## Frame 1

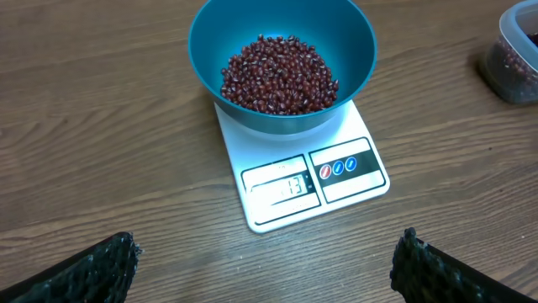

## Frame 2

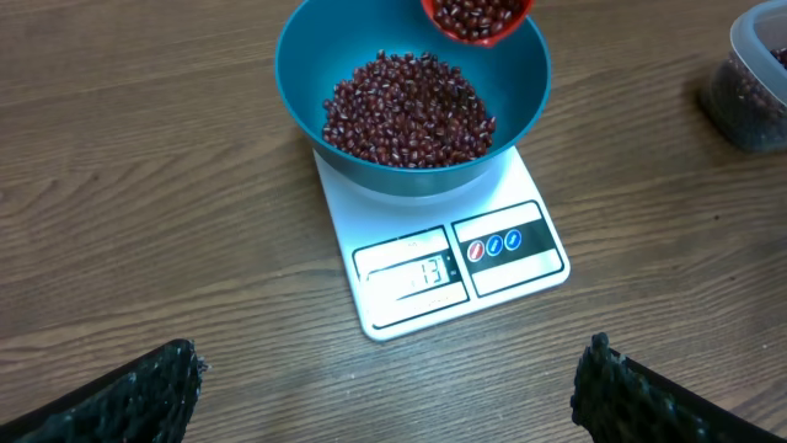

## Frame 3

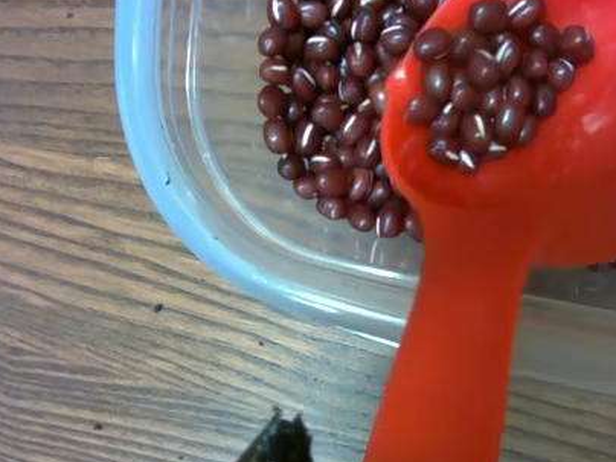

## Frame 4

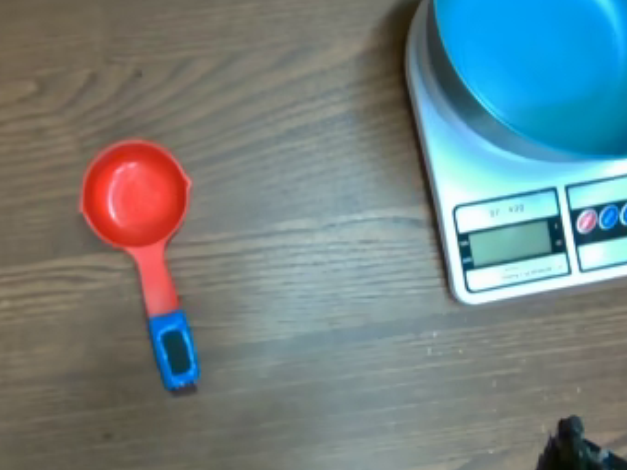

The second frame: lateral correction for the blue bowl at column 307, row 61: left
